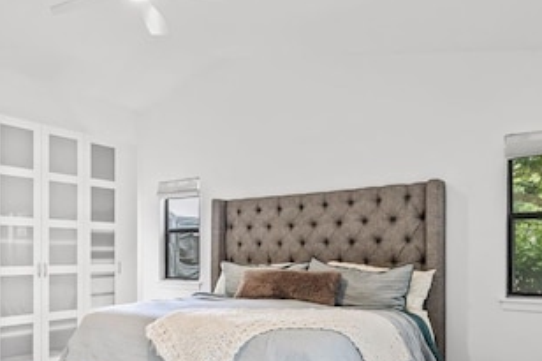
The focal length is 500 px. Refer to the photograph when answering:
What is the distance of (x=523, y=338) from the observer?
12.6ft

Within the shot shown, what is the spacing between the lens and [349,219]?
4.41 meters

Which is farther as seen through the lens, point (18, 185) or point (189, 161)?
point (189, 161)

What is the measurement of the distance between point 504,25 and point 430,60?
0.70 meters

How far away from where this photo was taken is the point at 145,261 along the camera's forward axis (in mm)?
5409

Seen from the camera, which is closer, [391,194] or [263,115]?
[391,194]

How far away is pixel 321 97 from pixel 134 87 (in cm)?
198

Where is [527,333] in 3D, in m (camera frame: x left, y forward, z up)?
(-1.74, 3.83, -1.10)

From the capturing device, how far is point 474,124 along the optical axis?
13.7 feet

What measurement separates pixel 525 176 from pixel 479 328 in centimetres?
113

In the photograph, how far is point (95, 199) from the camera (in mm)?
4813

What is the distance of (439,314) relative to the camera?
3.96 meters

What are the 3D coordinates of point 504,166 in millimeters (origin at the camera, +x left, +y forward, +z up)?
(-1604, 4051, 61)

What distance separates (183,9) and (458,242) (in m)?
2.71

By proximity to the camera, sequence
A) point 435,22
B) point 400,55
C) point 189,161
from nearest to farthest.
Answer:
point 435,22 < point 400,55 < point 189,161

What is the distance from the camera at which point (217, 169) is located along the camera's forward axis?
5212mm

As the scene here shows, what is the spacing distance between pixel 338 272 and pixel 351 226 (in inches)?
23.1

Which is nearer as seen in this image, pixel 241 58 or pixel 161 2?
pixel 161 2

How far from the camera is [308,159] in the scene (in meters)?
4.76

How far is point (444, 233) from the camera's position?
13.4 feet

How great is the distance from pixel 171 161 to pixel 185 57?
44.0 inches

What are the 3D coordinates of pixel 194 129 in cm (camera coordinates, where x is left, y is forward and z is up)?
(84, 540, 53)

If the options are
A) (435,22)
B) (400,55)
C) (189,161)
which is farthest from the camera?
(189,161)
